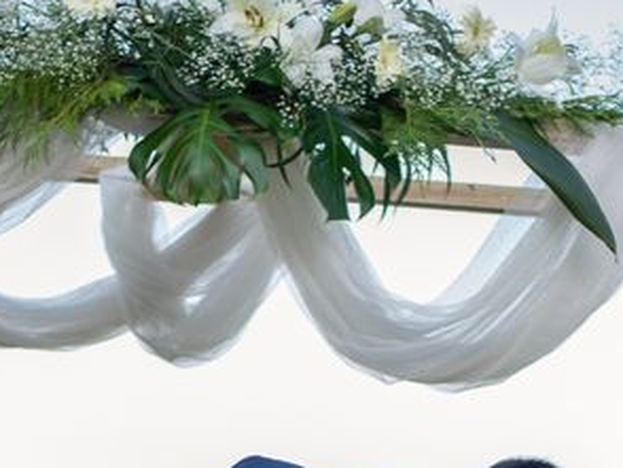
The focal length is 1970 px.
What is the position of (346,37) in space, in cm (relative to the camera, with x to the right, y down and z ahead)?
(7, -38, 377)

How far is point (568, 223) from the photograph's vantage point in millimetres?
3926

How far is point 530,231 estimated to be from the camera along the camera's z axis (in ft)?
12.9

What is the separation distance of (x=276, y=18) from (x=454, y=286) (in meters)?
0.69

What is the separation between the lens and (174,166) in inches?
144

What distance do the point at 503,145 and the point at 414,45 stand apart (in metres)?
0.26

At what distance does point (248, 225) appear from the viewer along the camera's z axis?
12.9 feet

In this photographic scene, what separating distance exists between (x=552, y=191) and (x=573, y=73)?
0.78 feet

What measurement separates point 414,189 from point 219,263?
1.37 feet

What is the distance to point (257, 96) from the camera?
3792 mm

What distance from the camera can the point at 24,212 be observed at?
3880 mm

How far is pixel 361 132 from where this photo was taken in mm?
3740

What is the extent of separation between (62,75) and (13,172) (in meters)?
0.25

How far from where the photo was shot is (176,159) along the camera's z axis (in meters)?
3.65

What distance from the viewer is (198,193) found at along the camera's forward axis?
364 cm

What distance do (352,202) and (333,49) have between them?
0.66 m

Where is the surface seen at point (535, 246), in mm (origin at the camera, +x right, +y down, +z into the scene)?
(443, 25, 3922)

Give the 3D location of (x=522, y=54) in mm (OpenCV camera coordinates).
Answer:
(405, -346, 3813)
